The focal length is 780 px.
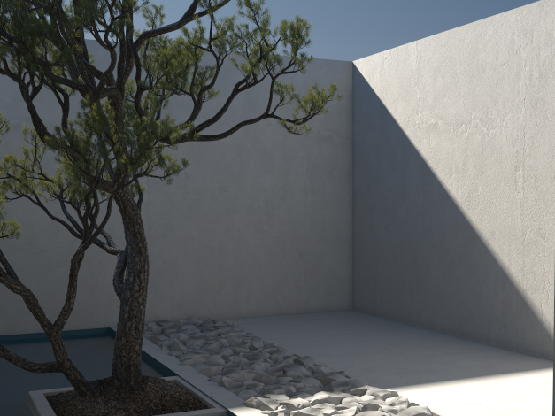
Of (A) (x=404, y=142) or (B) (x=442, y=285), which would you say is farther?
(A) (x=404, y=142)

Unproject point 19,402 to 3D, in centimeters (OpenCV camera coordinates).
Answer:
(-165, 124, 501)

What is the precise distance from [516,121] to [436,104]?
112 cm

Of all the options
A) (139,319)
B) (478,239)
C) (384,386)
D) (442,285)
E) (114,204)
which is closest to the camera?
(139,319)

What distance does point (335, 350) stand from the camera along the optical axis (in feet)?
20.8

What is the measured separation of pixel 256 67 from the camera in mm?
4315

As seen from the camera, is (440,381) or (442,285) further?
(442,285)

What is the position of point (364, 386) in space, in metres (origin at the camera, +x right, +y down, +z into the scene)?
(0.56, 1.15, 4.99)

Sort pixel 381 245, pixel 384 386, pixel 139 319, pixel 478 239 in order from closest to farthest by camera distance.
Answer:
1. pixel 139 319
2. pixel 384 386
3. pixel 478 239
4. pixel 381 245

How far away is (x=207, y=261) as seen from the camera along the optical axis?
8044mm

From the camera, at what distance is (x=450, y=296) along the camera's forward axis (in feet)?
23.1

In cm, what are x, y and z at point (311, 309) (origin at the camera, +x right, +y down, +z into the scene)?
(37, 111, 852)

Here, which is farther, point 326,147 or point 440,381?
point 326,147

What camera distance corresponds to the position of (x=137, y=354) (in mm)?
4708

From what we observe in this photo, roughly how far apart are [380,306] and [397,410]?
12.1 feet

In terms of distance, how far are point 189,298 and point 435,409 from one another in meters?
3.90

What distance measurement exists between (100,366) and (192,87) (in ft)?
9.34

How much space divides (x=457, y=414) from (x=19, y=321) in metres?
4.49

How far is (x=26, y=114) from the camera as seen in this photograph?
733 cm

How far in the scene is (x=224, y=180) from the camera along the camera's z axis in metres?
8.11

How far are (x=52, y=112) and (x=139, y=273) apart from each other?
10.6 feet

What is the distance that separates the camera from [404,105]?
7.74 m

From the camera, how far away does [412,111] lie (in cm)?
761
